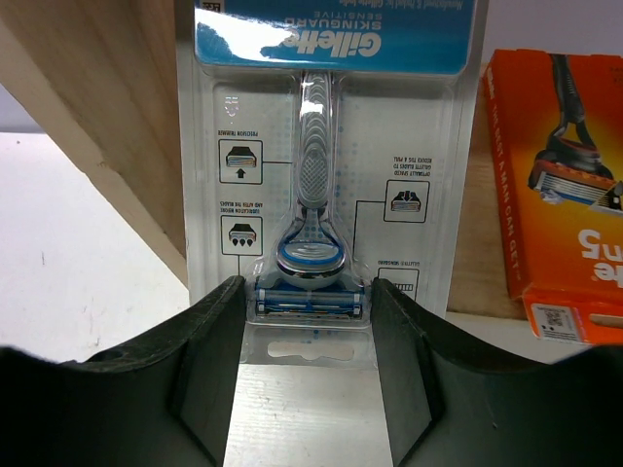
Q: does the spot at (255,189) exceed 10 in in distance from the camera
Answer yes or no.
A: no
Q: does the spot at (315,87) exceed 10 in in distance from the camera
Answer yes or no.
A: no
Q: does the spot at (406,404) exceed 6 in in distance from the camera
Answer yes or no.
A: no
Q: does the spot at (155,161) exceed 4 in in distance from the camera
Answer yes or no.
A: yes
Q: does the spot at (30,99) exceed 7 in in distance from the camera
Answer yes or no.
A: no
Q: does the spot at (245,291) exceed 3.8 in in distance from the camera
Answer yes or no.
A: yes
